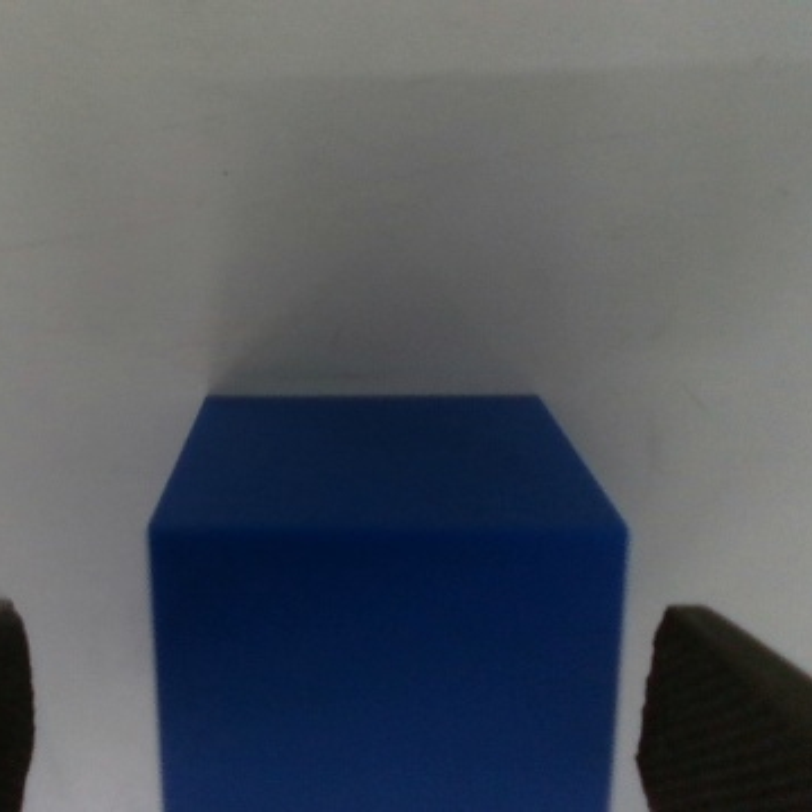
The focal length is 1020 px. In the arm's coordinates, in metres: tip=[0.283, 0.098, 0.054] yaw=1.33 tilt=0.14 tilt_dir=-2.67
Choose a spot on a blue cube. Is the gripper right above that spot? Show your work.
Blue cube: pixel (384, 592)
Going straight down, the gripper lands at: (339, 675)
Offset right in the picture ≈ 0.005 m
Offset up in the picture ≈ 0.010 m
Picture right, in the arm's axes = (cos(yaw), sin(yaw)) = (cos(1.33), sin(1.33)) = (0.238, 0.971)
Picture up, in the arm's axes = (-sin(yaw), cos(yaw)) = (-0.971, 0.238)
Move = offset right × picture right + offset up × picture up = 0.005 × (0.238, 0.971) + 0.010 × (-0.971, 0.238) = (-0.009, 0.007) m
Target = tip + move = (0.283, 0.098) + (-0.009, 0.007) = (0.274, 0.105) m
Length of the move = √((-0.009)² + 0.007²) = 0.011 m
Lined up (within 0.02 m)? 0.011 < 0.02, so yes
